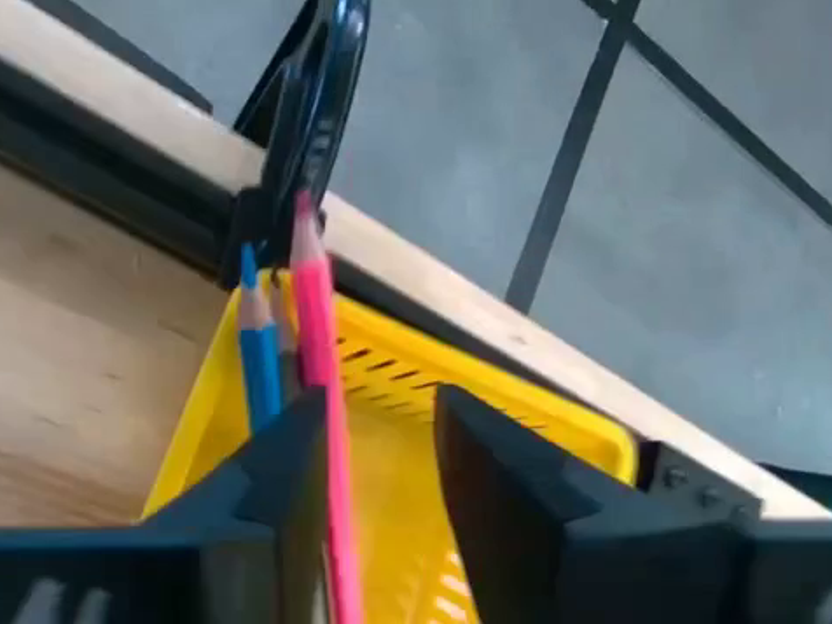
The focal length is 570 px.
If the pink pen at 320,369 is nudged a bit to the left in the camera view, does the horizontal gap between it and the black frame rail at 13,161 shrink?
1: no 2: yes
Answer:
2
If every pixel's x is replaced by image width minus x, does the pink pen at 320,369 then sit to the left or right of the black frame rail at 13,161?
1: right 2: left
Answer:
2
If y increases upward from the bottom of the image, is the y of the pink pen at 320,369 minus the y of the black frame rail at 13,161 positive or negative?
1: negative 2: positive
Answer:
1
